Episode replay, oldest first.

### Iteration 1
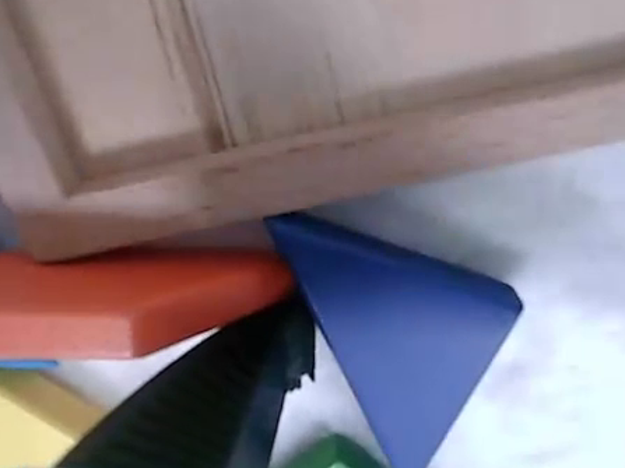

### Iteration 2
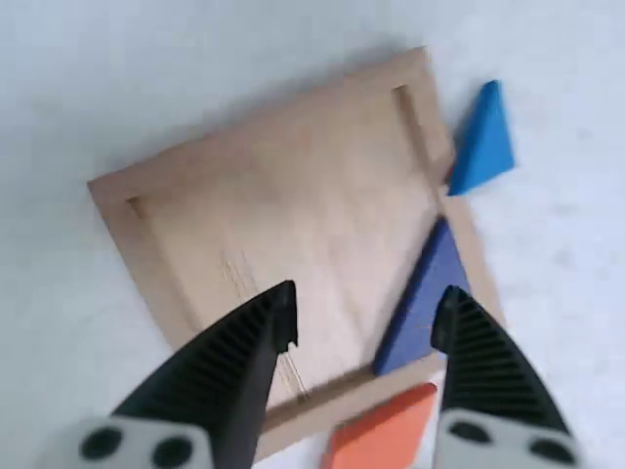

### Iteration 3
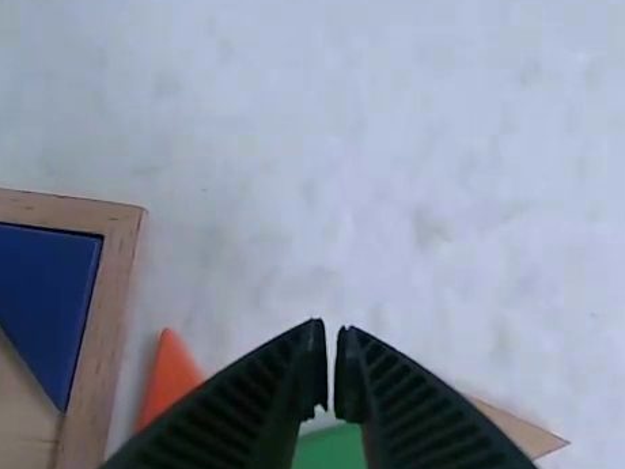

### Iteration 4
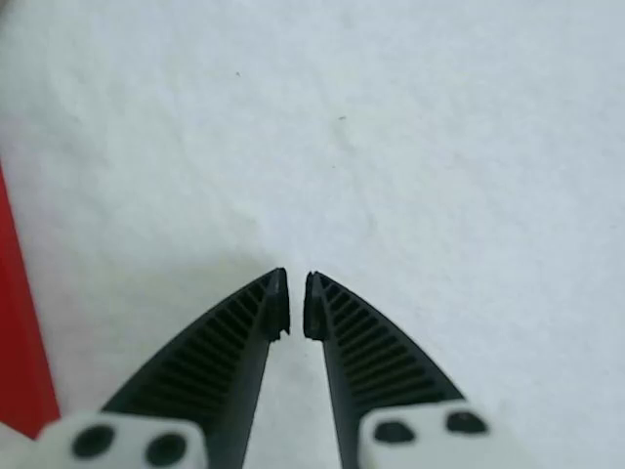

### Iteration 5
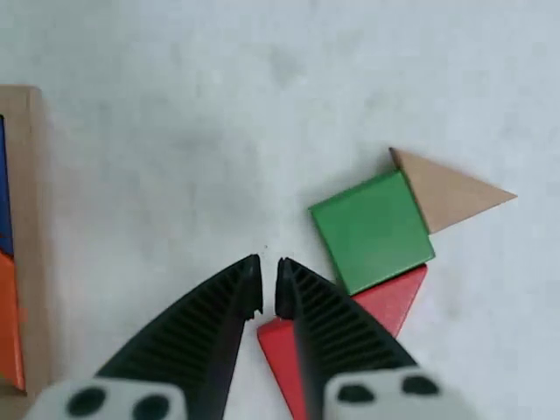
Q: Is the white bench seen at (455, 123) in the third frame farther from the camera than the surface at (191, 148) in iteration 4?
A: Yes
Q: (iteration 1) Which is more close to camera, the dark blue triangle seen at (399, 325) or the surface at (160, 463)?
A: The surface at (160, 463)
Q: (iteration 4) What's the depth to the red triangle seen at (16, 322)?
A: Approx. 132 mm
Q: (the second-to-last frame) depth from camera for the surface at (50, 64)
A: Approx. 132 mm
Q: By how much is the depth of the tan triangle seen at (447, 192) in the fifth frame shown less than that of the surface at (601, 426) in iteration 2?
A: 61 mm
